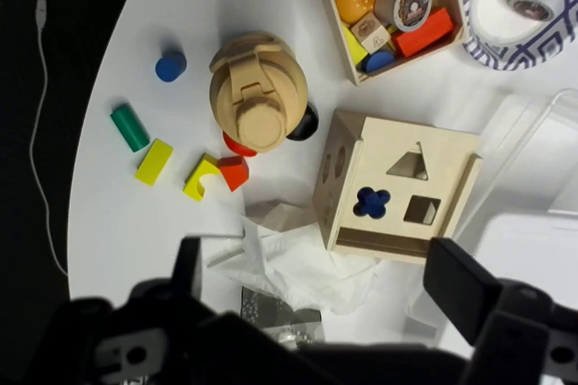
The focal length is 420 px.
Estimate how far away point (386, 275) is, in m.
0.68
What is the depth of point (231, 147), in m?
0.57
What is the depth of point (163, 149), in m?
0.61
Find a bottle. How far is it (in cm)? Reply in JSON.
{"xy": [259, 93], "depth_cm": 33.4}
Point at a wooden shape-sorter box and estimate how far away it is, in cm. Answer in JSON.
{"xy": [396, 187], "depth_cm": 48.3}
